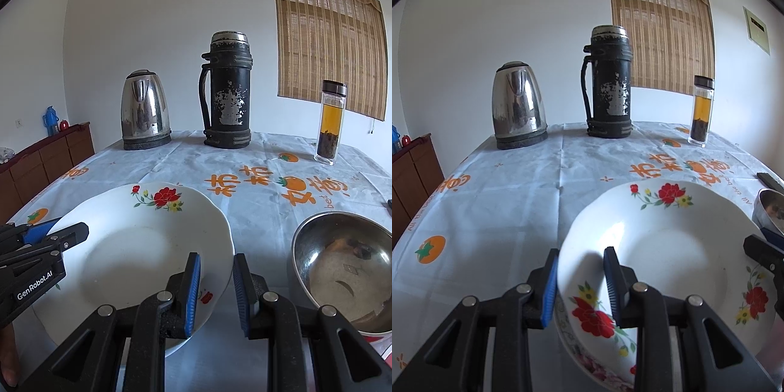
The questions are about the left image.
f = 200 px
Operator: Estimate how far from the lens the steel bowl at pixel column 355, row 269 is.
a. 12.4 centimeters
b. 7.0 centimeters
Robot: a
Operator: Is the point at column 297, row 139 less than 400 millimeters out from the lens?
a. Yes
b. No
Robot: b
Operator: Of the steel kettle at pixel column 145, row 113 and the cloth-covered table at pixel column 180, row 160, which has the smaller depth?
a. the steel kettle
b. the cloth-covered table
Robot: b
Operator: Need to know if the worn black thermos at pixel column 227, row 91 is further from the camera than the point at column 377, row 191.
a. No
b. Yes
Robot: b
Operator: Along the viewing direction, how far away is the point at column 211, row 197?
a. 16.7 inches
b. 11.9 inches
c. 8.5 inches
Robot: b
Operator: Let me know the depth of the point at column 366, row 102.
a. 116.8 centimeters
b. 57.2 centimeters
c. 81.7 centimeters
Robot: a
